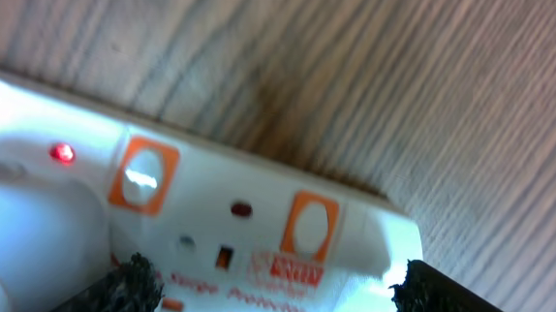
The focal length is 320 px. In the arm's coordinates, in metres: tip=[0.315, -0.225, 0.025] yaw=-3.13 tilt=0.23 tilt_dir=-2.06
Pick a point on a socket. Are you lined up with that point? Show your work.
Socket: pixel (266, 229)
Where the gripper would land: (281, 262)
Gap right in the image ≈ -0.004 m
Gap up in the image ≈ 0.011 m
Image right, in the arm's axes = (cos(yaw), sin(yaw)) = (cos(-3.13), sin(-3.13)) = (-1.000, -0.012)
Image up, in the arm's axes = (-sin(yaw), cos(yaw)) = (0.012, -1.000)
Move = gap right · image right + gap up · image up = -0.004 · (-1.000, -0.012) + 0.011 · (0.012, -1.000) = (0.004, -0.011) m
Goal = tip + move = (0.315, -0.225) + (0.004, -0.011) = (0.319, -0.236) m
Distance to move = √(0.004² + (-0.011)²) = 0.012 m
Lined up (within 0.02 m)? 0.012 < 0.02, so yes
